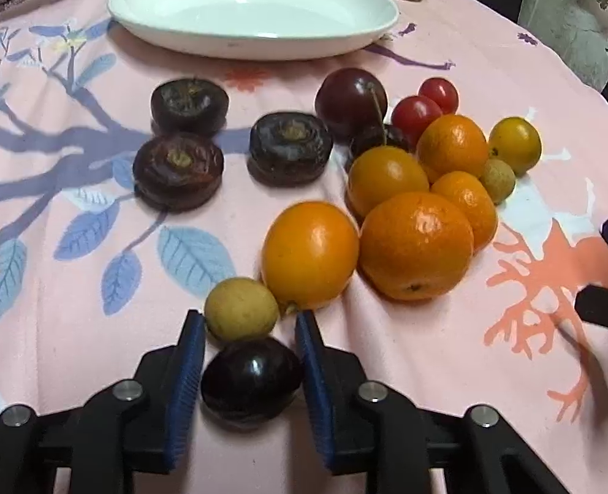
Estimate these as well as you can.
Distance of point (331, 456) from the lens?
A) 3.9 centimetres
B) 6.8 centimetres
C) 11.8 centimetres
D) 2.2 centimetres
B)
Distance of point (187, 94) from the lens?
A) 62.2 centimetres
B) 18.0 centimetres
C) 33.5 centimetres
B)
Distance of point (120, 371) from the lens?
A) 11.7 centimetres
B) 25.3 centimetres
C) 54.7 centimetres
A)
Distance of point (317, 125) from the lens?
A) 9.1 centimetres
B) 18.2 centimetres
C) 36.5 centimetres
B)
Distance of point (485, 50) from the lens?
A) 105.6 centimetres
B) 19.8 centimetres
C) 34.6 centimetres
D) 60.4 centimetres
C)
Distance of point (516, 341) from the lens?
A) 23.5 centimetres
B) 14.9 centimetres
B)
